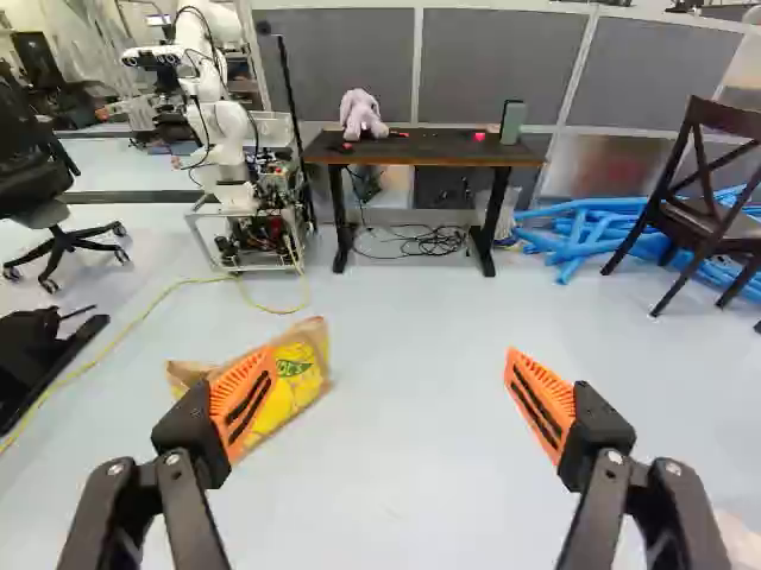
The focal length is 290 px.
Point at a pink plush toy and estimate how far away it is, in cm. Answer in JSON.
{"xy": [360, 112], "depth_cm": 140.0}
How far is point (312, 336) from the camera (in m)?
0.954
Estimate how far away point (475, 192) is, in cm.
185.9
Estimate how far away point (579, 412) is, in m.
0.124
